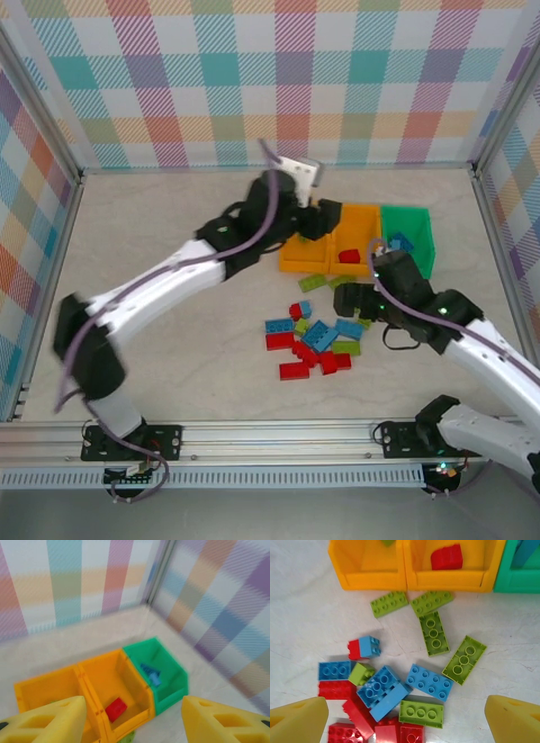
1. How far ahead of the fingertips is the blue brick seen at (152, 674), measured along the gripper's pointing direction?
About 10.6 inches.
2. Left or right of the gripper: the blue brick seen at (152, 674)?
Right.
